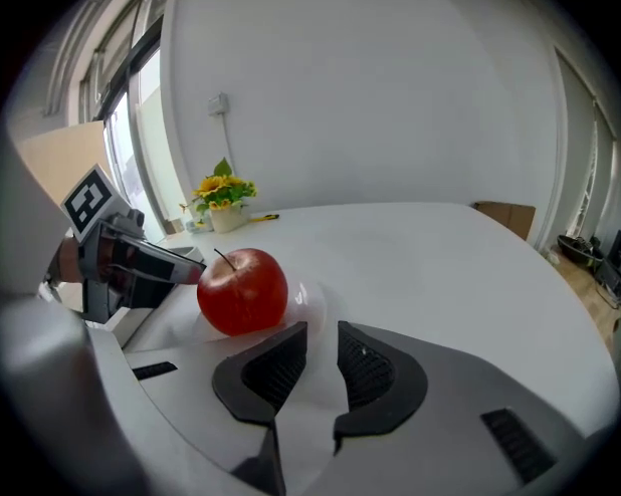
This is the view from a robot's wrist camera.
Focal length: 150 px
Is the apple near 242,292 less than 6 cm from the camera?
no
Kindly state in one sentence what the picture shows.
The picture shows a robotic gripper's view of a white table with a red apple and a pot of yellow flowers on it.
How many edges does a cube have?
A cube has twelve edges.
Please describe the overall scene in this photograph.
The photograph shows an indoor space with a white table, seen through a wide-angle lens with dark gripper fingers in the foreground. A red apple is near the gripper, beside another mechanical device bearing a black-and-white square marker. Behind them are a pot of yellow flowers, a plain pale wall and a window on the left.
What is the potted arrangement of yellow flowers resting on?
The white table
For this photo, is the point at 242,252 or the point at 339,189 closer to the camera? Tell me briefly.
Going with the point at 242,252.
